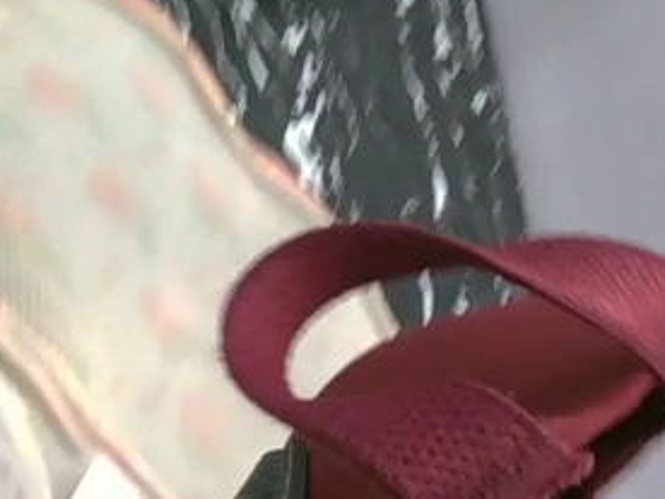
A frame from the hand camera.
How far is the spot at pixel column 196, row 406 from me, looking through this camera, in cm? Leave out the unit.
42.3
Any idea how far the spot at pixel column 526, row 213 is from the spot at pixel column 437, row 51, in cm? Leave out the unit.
12.6
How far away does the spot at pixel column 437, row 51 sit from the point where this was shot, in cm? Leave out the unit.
66.6
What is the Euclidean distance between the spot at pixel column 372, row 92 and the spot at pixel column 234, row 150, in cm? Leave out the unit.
13.9
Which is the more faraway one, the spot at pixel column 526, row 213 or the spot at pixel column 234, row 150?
spot at pixel column 526, row 213
